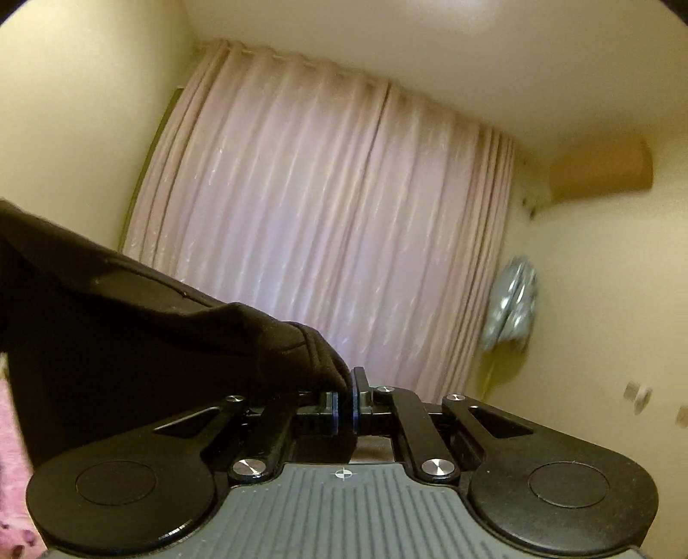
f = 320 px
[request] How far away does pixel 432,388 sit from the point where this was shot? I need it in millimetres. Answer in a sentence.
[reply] Pixel 432,388 appears at a camera distance of 1608 mm.
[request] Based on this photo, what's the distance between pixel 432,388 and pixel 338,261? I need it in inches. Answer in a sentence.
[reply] Between pixel 432,388 and pixel 338,261, the distance is 32.2 in.
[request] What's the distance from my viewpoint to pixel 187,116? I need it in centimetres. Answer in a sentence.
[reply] The z-distance from the camera to pixel 187,116 is 136.7 cm.
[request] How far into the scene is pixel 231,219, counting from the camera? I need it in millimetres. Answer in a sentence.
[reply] Pixel 231,219 has a depth from the camera of 1463 mm.
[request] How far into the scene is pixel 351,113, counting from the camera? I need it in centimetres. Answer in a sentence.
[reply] Seen from the camera, pixel 351,113 lies at a depth of 148.4 cm.
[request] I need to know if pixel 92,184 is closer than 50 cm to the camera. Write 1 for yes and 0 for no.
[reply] 0
